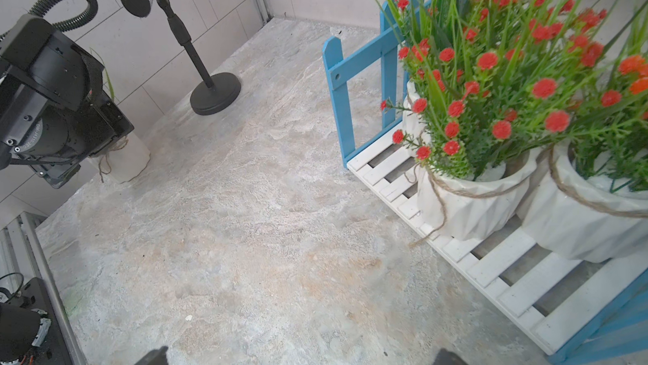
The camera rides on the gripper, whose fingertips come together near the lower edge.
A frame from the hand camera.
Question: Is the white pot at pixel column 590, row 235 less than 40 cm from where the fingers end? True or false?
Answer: True.

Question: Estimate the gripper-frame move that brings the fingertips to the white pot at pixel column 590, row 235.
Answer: 22.9 cm right, 3.1 cm down, 12.4 cm forward.

